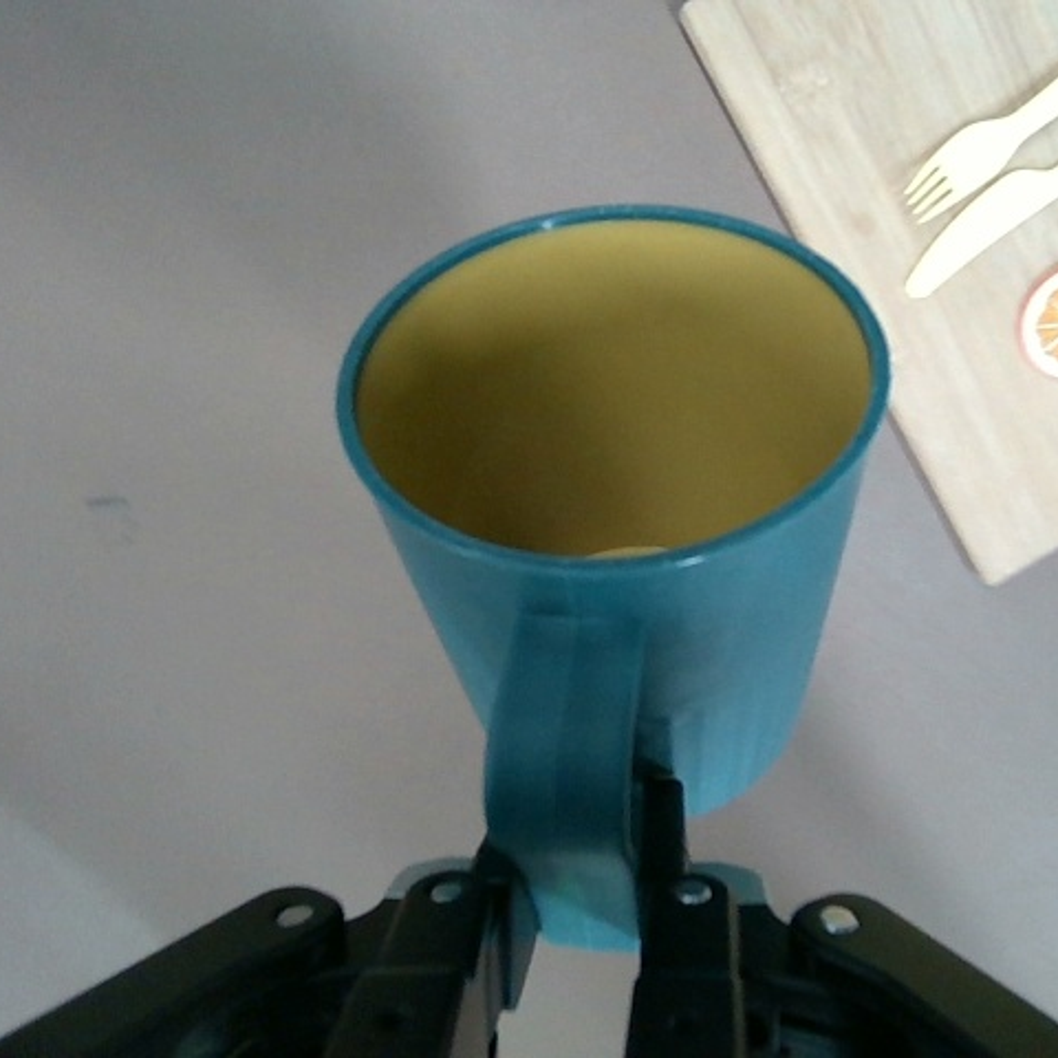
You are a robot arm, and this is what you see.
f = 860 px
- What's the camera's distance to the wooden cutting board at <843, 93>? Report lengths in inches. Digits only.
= 14.9
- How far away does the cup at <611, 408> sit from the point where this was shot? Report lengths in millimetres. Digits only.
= 177
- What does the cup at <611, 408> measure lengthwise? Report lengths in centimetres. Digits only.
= 11.5
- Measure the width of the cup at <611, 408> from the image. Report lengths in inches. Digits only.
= 2.8
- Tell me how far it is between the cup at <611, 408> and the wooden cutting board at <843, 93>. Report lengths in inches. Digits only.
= 11.1
